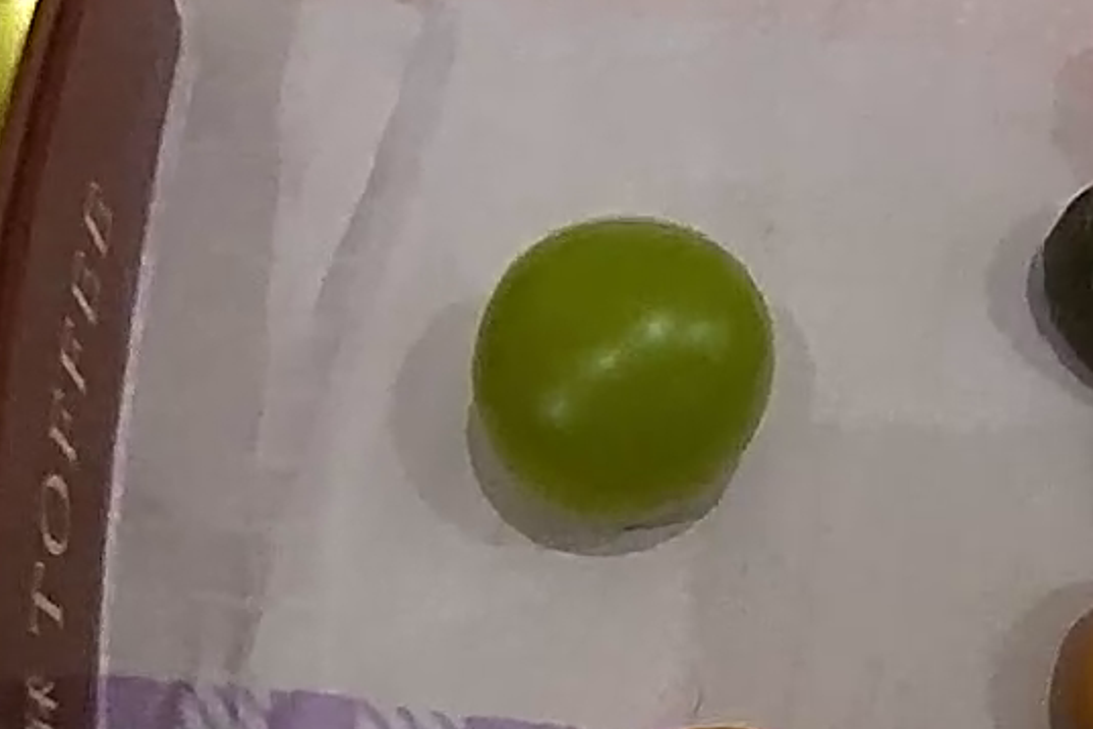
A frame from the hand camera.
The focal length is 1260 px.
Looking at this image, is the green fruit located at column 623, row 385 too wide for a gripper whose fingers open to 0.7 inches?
Yes.
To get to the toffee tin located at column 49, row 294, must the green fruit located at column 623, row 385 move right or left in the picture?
Left.
